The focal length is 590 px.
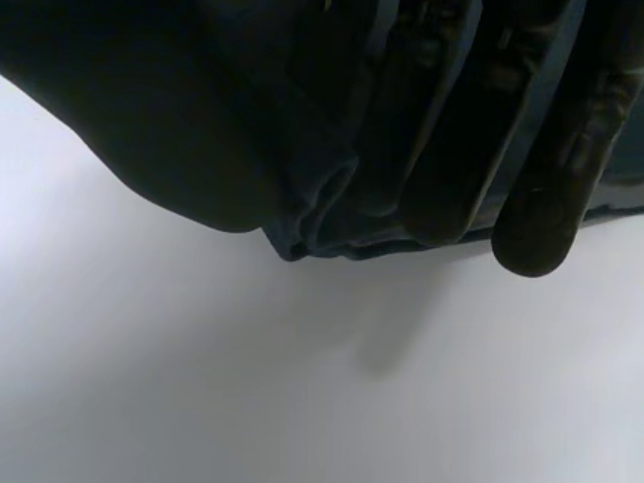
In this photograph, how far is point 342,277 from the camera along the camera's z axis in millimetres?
332

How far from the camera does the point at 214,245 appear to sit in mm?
334

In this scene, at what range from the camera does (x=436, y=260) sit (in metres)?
0.340

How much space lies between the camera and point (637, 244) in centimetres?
35.5

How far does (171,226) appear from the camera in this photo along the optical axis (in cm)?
33.6

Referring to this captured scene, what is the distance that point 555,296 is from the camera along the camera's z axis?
13.33 inches
